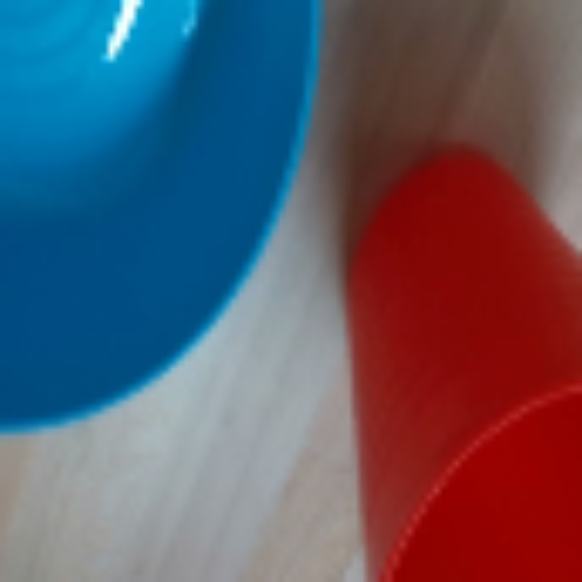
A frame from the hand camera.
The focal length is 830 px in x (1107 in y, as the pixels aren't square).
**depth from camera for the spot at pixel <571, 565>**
19.3 centimeters

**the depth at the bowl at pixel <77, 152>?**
19.1 centimeters

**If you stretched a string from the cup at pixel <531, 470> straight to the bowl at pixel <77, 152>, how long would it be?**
12.4 centimeters

